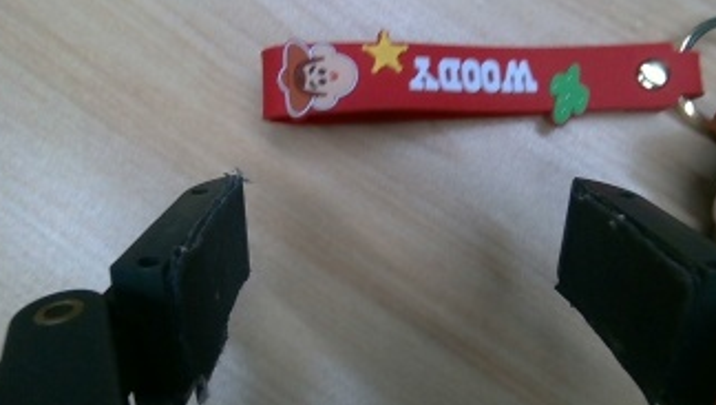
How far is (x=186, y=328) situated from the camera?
0.222ft

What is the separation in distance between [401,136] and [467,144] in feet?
0.056

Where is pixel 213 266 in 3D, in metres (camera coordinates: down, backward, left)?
(0.010, -0.078, 0.023)

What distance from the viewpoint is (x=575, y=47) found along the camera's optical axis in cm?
11.8

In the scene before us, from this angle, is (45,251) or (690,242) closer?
(690,242)

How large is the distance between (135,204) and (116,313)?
60mm

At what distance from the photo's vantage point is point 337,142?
0.397ft

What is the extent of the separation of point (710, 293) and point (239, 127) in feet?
0.333

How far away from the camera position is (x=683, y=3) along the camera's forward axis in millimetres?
126

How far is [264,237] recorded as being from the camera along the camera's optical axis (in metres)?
0.118

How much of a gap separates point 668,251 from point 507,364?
0.186ft

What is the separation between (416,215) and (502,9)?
0.060 meters

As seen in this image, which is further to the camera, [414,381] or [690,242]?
[414,381]

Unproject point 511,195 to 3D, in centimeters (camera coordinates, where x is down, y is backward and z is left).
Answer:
(-0.2, -12.0, -3.8)

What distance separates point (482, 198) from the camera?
0.120 metres

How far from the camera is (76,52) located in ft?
0.407

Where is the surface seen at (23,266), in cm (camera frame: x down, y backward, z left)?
(1.5, -11.7, 8.1)

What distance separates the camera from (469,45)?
0.115m

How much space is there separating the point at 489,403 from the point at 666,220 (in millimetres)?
61

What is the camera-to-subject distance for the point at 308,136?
0.121 meters
